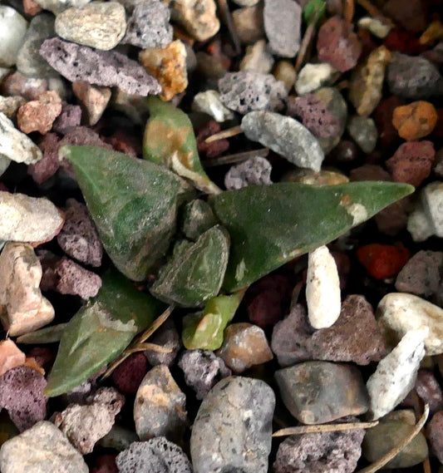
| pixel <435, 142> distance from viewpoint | 105 millimeters |
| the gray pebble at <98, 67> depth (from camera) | 98 millimeters |
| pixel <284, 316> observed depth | 97 millimeters |
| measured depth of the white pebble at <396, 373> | 91 millimeters |
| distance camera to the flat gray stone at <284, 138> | 101 millimeters |
